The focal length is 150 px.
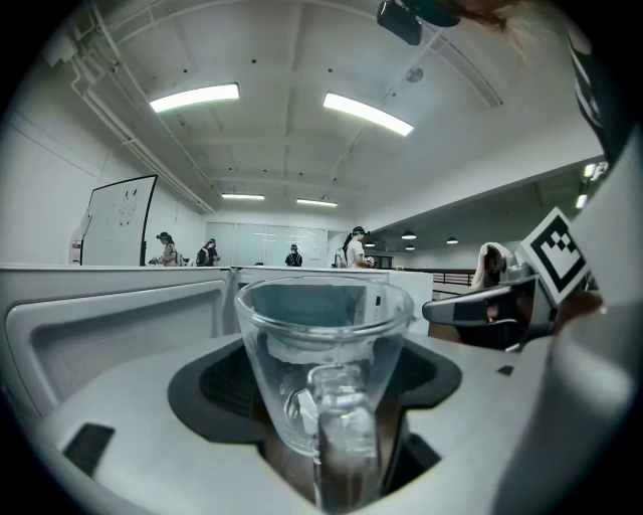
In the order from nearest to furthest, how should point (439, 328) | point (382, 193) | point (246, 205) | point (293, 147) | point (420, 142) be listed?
point (439, 328) → point (420, 142) → point (293, 147) → point (382, 193) → point (246, 205)

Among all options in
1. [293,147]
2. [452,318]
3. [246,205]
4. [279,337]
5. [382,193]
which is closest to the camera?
[279,337]

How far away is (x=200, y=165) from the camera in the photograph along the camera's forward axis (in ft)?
10.561

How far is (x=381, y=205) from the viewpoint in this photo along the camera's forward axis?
4.178 m

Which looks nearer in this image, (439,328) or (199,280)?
(199,280)

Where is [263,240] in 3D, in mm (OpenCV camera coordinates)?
(-1918, -552, 4892)

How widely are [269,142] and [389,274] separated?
406.7cm

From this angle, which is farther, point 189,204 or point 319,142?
point 189,204

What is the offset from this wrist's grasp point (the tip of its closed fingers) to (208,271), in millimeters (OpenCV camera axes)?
(-190, -31, 103)

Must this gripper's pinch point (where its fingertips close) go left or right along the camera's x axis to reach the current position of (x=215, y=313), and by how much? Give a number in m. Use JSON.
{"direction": "left", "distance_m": 0.200}

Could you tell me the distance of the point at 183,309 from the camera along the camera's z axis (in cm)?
16.4

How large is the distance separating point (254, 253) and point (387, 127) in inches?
186.23

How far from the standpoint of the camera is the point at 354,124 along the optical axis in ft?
8.023

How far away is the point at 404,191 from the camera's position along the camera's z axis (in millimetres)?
3269

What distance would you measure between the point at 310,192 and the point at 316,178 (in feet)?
2.141

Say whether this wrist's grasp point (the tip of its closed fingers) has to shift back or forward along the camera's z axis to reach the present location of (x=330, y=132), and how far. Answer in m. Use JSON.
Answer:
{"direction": "forward", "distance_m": 2.611}

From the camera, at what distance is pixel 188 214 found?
11.880 feet

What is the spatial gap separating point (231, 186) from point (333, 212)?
3716mm

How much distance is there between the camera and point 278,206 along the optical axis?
16.836 ft

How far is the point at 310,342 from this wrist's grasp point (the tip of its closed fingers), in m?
0.065

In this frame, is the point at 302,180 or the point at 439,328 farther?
the point at 302,180

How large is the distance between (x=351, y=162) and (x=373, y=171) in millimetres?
801

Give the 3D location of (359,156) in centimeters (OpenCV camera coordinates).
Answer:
(97.3, -257.2, 338.8)

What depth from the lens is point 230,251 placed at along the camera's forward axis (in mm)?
4583

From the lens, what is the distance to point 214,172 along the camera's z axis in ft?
12.567

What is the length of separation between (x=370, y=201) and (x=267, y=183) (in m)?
3.410

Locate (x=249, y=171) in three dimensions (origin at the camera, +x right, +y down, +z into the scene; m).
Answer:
(-2.206, -2.663, 4.086)
